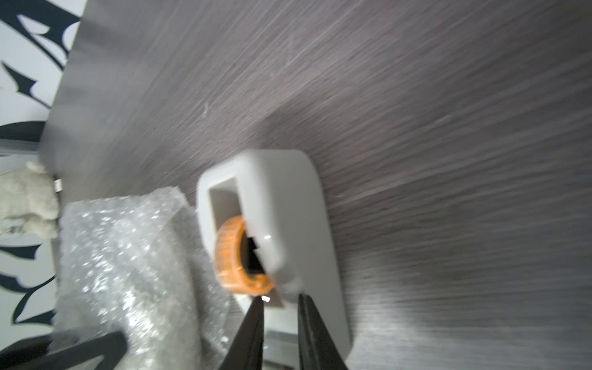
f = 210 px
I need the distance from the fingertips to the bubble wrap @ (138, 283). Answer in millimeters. 127 mm
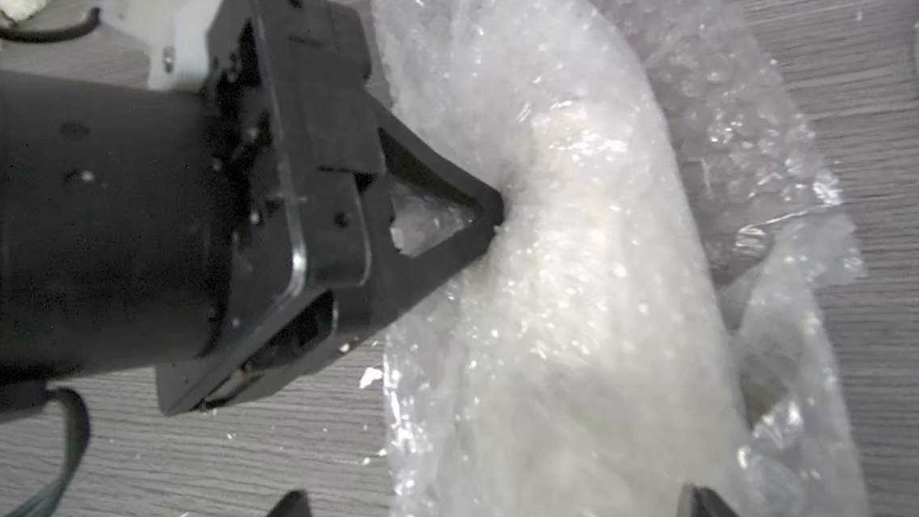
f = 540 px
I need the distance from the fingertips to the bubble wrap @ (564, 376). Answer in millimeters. 37 mm
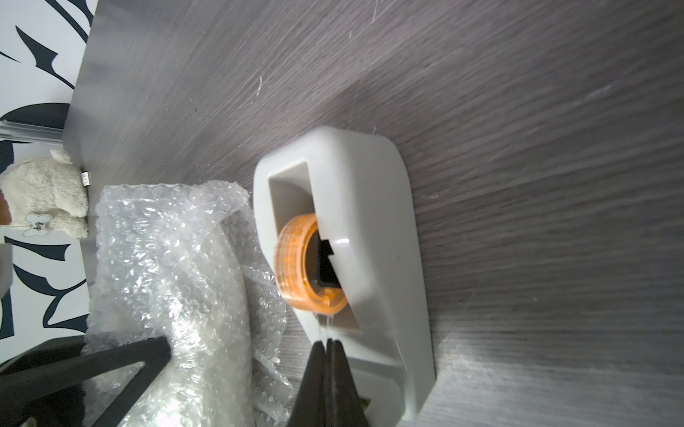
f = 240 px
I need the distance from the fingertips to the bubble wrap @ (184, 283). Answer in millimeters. 106 mm
